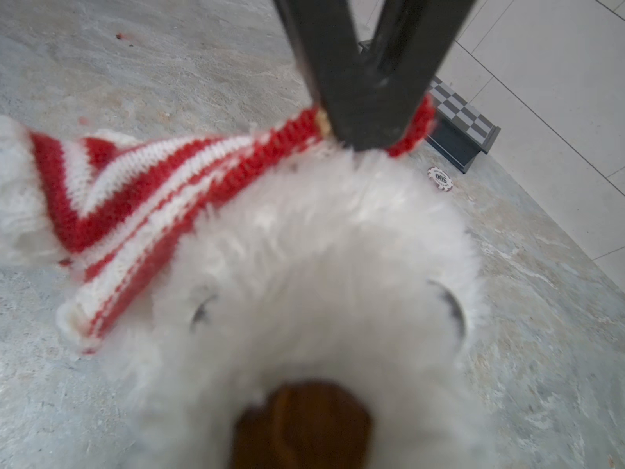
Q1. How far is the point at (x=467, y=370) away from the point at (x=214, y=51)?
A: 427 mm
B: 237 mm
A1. A

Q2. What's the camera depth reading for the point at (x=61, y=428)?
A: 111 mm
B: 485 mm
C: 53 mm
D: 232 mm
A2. A

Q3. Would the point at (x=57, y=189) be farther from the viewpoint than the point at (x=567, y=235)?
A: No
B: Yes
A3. A

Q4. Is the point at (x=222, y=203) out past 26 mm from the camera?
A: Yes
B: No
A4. A

